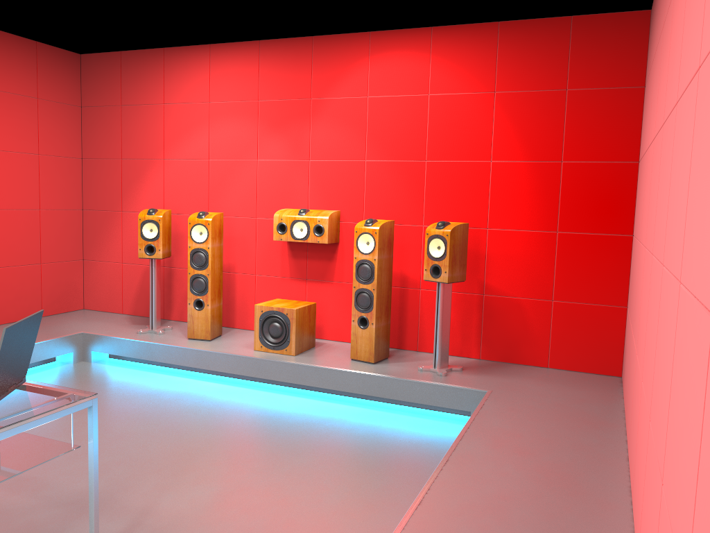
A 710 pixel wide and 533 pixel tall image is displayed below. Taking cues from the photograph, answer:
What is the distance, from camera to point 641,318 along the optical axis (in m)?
2.79

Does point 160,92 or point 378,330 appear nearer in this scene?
point 378,330

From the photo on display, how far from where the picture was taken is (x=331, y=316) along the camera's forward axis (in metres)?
5.16

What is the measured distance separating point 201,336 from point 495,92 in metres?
2.98

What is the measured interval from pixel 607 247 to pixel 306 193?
2.39 meters

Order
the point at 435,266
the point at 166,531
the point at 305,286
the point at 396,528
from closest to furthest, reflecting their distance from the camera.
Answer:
the point at 396,528
the point at 166,531
the point at 435,266
the point at 305,286

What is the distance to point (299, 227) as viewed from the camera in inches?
196

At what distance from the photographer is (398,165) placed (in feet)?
15.8

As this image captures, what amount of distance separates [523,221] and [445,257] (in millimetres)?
760

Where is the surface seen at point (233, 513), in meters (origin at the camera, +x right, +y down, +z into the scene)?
(-0.55, 1.12, 2.78)

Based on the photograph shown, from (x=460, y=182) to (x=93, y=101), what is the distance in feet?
12.1

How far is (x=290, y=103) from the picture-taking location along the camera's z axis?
5.14 meters

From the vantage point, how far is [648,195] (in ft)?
9.55

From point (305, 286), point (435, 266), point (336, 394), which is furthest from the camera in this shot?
point (305, 286)

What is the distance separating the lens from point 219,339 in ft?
16.7

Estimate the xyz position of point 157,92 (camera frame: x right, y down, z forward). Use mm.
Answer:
(-1817, -1595, 5645)

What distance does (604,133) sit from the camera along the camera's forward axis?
425 centimetres

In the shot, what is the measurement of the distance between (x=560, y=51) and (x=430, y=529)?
3.42 metres

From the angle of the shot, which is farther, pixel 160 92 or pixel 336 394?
pixel 160 92

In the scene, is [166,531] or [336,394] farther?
[336,394]

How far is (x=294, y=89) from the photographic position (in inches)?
201

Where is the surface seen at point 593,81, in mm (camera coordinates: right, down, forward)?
(1645, -1276, 4247)

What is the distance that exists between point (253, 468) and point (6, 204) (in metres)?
3.62
